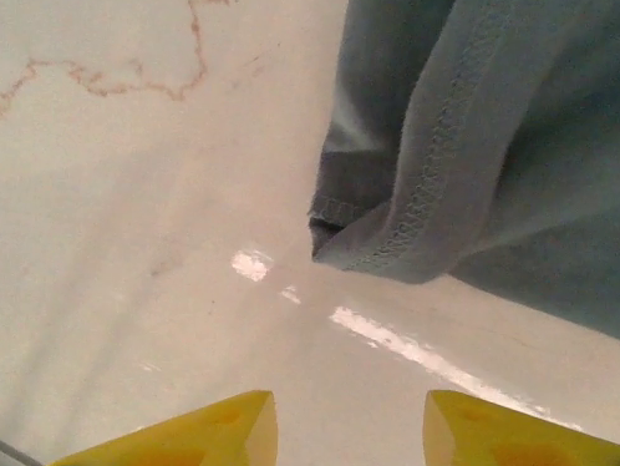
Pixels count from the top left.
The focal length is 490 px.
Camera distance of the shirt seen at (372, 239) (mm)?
114 millimeters
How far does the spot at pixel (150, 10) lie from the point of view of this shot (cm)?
13.3 centimeters
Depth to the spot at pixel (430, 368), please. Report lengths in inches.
5.7 inches
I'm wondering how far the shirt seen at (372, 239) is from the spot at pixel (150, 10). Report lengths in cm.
8.6 centimeters
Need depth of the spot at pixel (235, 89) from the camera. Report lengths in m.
0.134 meters
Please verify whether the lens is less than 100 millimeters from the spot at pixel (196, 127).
no
